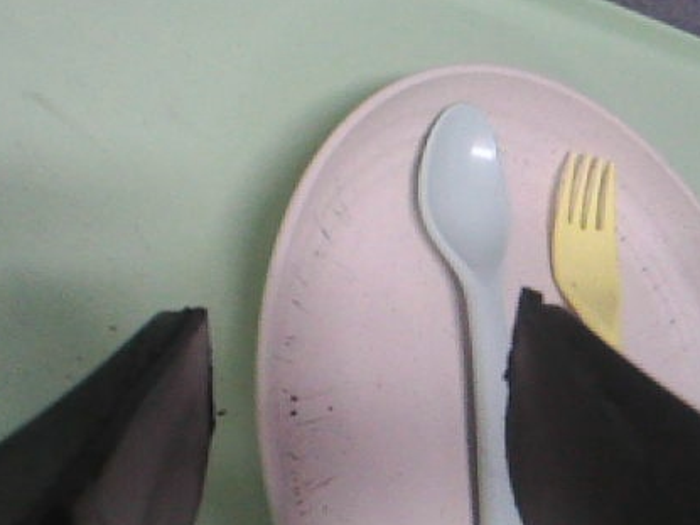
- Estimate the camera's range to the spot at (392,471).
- Close to 224mm.
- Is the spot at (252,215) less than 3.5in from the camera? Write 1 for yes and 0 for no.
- 0
